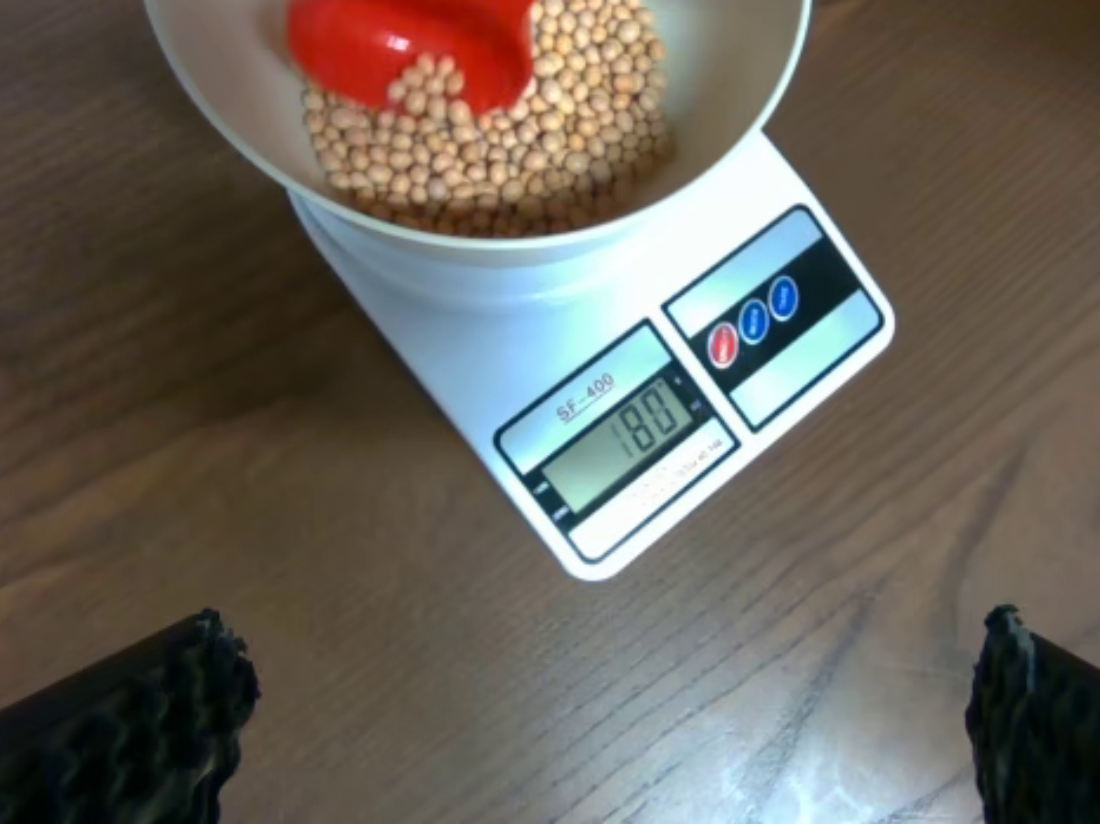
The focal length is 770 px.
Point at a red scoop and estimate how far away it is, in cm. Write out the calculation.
Location: (367, 20)
Opposite edges: (289, 43), (529, 43)
Size in the image = 529 - 289 = 240 px
Real size ≈ 7.1 cm
Distance = focal length * real size / size in the image = 770 * 7.1 / 240 = 22.8 cm
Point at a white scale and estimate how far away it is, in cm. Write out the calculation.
Location: (619, 367)
Opposite edges: (434, 400), (769, 142)
Size in the image = sqrt((769 - 434)^2 + (400 - 142)^2) = 423 px
Real size ≈ 15.1 cm
Distance = focal length * real size / size in the image = 770 * 15.1 / 423 = 27.5 cm
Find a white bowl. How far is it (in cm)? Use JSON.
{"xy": [735, 17], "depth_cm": 22.7}
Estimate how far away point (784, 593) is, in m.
0.28
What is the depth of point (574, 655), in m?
0.26
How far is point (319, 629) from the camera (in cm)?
25.2
